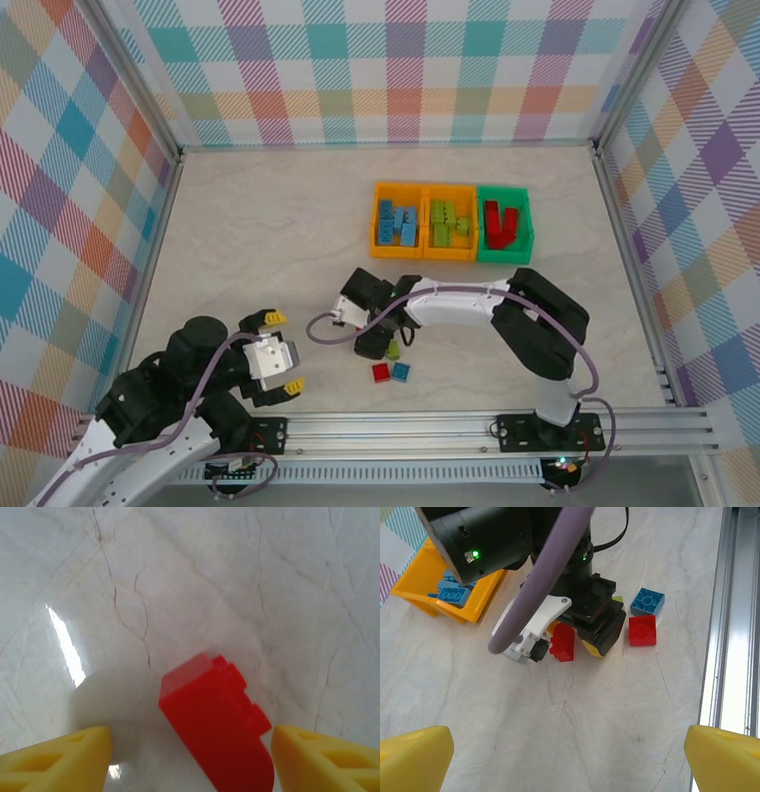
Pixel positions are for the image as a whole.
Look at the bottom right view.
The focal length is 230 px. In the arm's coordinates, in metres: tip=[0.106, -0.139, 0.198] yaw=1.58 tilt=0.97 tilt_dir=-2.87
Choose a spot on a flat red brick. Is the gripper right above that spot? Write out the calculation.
Flat red brick: pixel (642, 631)
Going straight down, the gripper lands at: (628, 756)
Offset right in the picture ≈ 0.036 m
Offset up in the picture ≈ 0.136 m
Picture right, in the arm's axes = (cos(yaw), sin(yaw)) = (cos(1.58), sin(1.58)) = (-0.009, 1.000)
Picture up, in the arm's axes = (-sin(yaw), cos(yaw)) = (-1.000, -0.009)
Move = offset right * picture right + offset up * picture up = 0.036 * (-0.009, 1.000) + 0.136 * (-1.000, -0.009) = (-0.136, 0.035) m
Goal = tip + move = (0.106, -0.139) + (-0.136, 0.035) = (-0.030, -0.104) m
Distance to move = sqrt((-0.136)^2 + 0.035^2) = 0.140 m
Lined up (within 0.02 m)? 0.140 >= 0.02, so no
